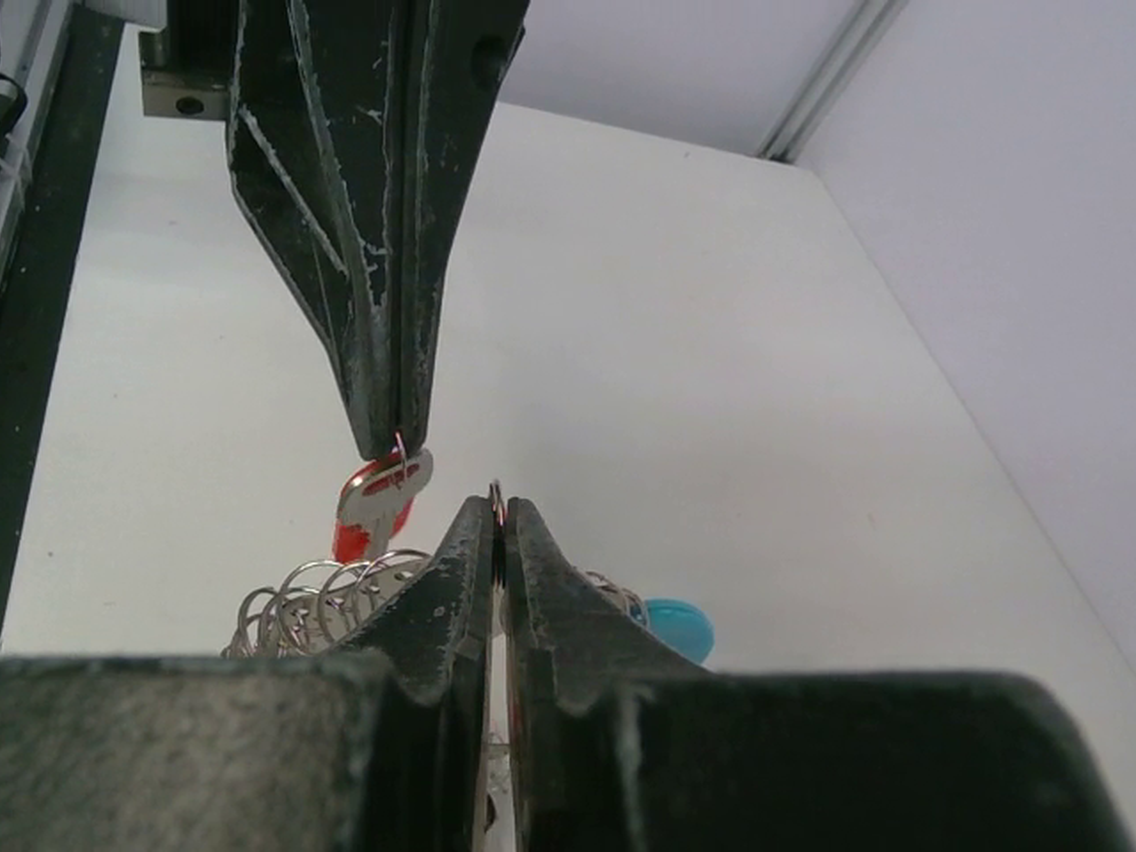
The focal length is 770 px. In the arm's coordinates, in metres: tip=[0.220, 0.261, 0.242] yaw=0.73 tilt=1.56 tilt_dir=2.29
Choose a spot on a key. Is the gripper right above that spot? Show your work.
Key: pixel (380, 496)
Spot straight below the gripper: (338, 793)
Gap right in the image ≈ -0.021 m, after correcting for the viewing angle (in raw pixels, the point is right of the landing spot)
Gap up in the image ≈ 0.014 m
Image right, in the arm's axes = (cos(yaw), sin(yaw)) = (cos(0.73), sin(0.73)) = (0.745, 0.667)
Image up, in the arm's axes = (-sin(yaw), cos(yaw)) = (-0.667, 0.745)
Move = gap right × image right + gap up × image up = -0.021 × (0.745, 0.667) + 0.014 × (-0.667, 0.745) = (-0.025, -0.004) m
Goal = tip + move = (0.220, 0.261) + (-0.025, -0.004) = (0.195, 0.257) m
Length of the move = √((-0.025)² + (-0.004)²) = 0.025 m
Lined up (within 0.02 m)? 0.025 ≥ 0.02, so no
